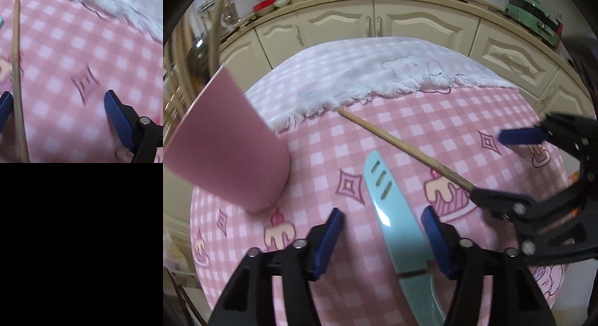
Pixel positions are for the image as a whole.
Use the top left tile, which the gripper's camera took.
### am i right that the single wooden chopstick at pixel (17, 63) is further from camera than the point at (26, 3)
No.

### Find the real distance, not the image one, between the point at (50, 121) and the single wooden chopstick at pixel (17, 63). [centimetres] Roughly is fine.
Roughly 6 centimetres.

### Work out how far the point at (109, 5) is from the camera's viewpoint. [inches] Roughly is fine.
Roughly 6 inches.

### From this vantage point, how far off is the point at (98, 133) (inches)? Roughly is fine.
Roughly 5 inches.

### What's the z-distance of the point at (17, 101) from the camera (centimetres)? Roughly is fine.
Roughly 12 centimetres.

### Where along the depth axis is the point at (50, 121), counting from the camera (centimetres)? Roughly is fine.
Roughly 12 centimetres.

